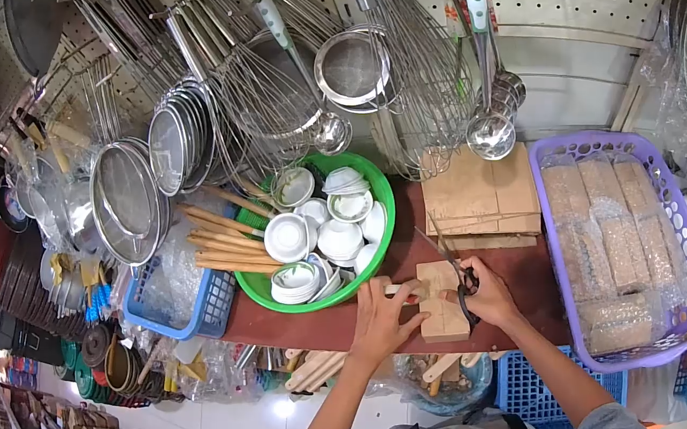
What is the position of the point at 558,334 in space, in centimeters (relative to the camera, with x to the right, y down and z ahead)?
(39.7, 22.1, 49.0)

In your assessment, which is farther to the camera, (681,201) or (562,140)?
(562,140)

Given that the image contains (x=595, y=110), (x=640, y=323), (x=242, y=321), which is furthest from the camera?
(x=242, y=321)

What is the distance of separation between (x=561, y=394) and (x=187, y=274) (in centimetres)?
84.2

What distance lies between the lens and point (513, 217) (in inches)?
20.10

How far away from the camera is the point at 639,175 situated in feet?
1.537

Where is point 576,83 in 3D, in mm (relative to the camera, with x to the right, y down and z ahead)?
(441, -276, 492)

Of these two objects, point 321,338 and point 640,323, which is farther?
point 321,338

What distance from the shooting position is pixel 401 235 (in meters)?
0.708

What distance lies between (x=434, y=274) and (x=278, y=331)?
36.3cm

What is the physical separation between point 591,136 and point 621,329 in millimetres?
406

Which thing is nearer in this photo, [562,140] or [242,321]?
[562,140]

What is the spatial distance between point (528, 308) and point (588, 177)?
0.953 ft

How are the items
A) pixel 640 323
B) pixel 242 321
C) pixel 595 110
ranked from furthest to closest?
pixel 242 321 → pixel 595 110 → pixel 640 323

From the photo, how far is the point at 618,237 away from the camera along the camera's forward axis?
429mm

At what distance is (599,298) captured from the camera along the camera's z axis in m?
0.400

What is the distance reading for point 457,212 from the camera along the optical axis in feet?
1.785

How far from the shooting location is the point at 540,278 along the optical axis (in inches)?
22.49

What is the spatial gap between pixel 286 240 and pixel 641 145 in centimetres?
76.7

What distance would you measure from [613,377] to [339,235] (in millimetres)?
936

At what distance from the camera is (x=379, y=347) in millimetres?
460

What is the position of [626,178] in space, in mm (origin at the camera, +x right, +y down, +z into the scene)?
(565, -92, 485)

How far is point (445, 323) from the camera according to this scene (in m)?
0.499
